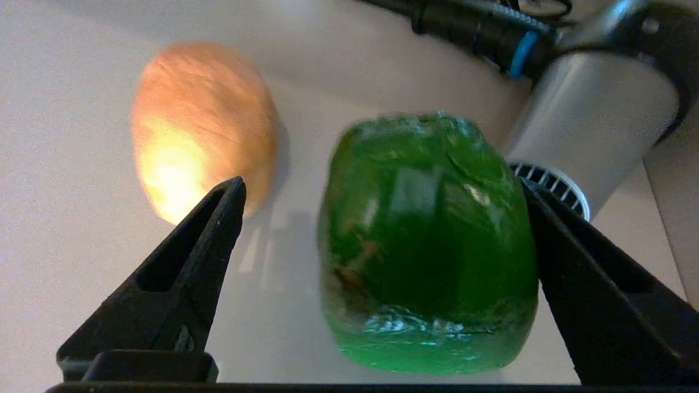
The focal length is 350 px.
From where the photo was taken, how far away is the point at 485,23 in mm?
240

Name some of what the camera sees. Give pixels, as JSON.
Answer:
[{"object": "potato", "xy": [202, 126]}, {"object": "glossy green bell pepper", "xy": [425, 245]}, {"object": "silver cylinder", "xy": [595, 120]}]
